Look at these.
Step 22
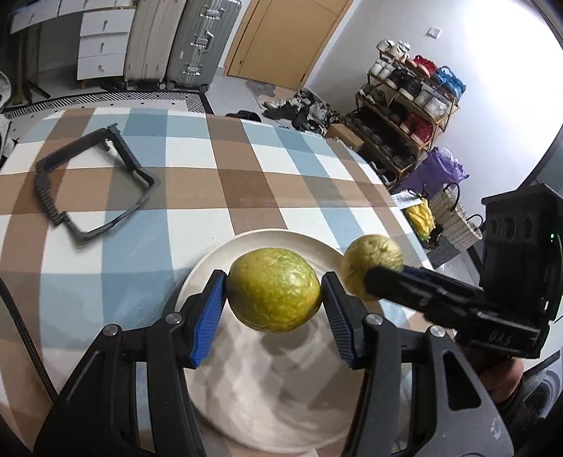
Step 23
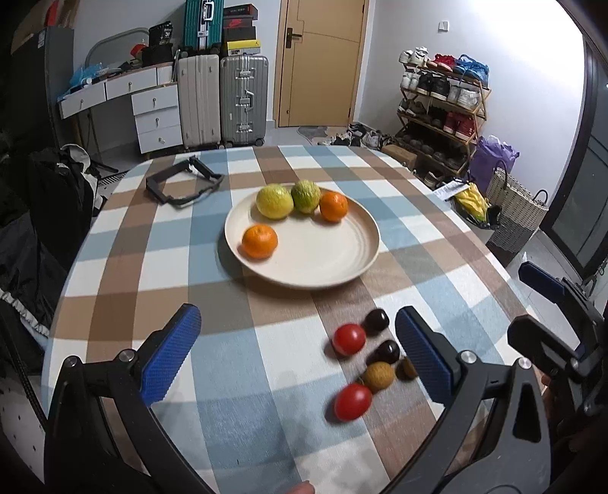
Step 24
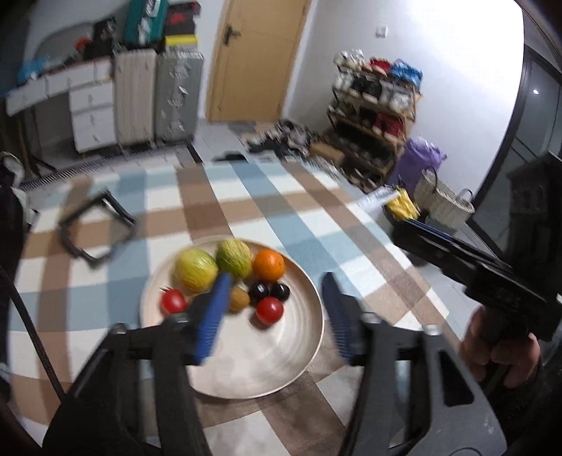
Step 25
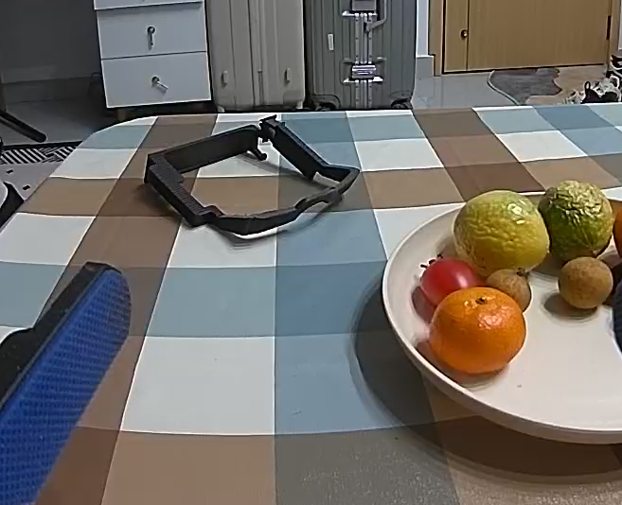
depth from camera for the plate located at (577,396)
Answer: 9 inches
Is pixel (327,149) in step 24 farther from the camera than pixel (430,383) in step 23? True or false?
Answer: true
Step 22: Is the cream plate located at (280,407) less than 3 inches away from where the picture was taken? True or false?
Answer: false
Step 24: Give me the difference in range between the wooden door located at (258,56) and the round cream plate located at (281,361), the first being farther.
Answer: 62 inches
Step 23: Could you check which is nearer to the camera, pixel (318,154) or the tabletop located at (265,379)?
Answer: the tabletop located at (265,379)
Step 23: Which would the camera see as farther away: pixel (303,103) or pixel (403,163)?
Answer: pixel (303,103)
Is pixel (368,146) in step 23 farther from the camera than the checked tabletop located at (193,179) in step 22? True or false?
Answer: true
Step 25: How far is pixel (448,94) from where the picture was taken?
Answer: 83 inches
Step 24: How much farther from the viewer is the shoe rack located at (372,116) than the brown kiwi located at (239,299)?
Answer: 45 inches
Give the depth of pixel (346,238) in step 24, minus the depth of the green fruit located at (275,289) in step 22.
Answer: 11 inches
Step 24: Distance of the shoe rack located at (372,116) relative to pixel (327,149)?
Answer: 18 inches
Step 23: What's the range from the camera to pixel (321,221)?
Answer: 13 inches
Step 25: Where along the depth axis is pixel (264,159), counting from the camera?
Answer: 19 inches
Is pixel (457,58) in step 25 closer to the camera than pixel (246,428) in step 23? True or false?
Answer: false
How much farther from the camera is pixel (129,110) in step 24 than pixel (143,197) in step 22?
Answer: 37 inches
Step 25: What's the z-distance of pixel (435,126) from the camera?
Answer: 21 inches
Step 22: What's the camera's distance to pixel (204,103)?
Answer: 48 inches
